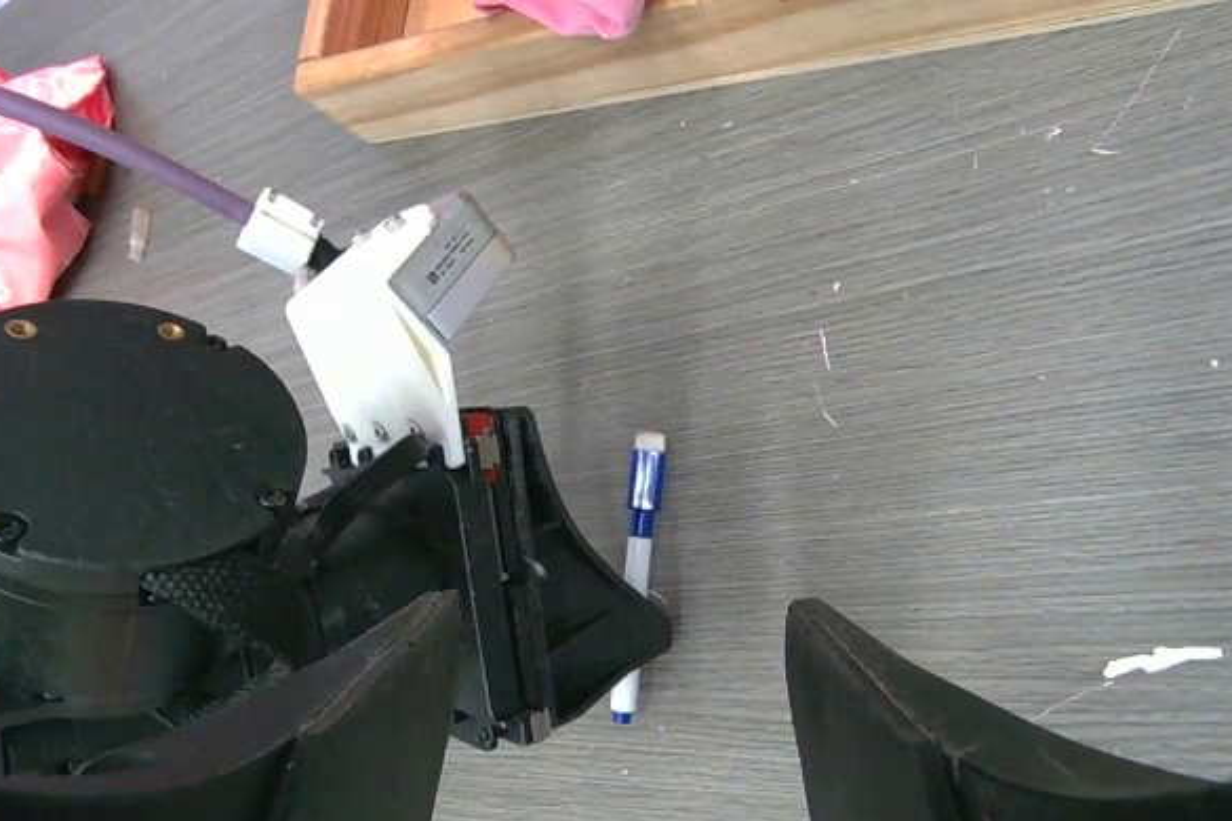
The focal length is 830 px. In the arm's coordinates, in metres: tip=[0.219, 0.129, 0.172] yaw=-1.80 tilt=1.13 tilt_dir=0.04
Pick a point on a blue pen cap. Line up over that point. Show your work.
Blue pen cap: pixel (651, 451)
Spot straight below the gripper: (854, 639)
Offset right in the image ≈ -0.069 m
Offset up in the image ≈ 0.072 m
Image right, in the arm's axes = (cos(yaw), sin(yaw)) = (cos(-1.80), sin(-1.80)) = (-0.227, -0.974)
Image up, in the arm's axes = (-sin(yaw), cos(yaw)) = (0.974, -0.227)
Move = offset right × image right + offset up × image up = -0.069 × (-0.227, -0.974) + 0.072 × (0.974, -0.227) = (0.086, 0.051) m
New position = tip + move = (0.219, 0.129) + (0.086, 0.051) = (0.305, 0.180) m
Distance to move = √(0.086² + 0.051²) = 0.100 m
Already lined up (within 0.02 m)? 0.100 ≥ 0.02, so no
